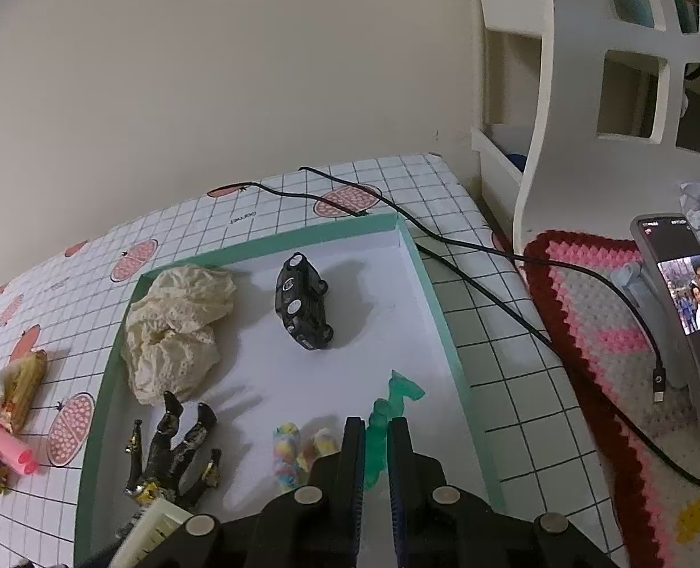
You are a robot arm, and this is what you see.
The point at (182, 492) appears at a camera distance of 15.2 cm.
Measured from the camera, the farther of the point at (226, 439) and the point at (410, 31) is the point at (410, 31).
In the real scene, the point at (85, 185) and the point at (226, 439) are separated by 53.2 cm, point to point.
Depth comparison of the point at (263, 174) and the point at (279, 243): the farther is the point at (263, 174).
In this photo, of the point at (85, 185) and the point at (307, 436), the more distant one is the point at (85, 185).
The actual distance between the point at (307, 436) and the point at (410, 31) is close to 47.1 cm.
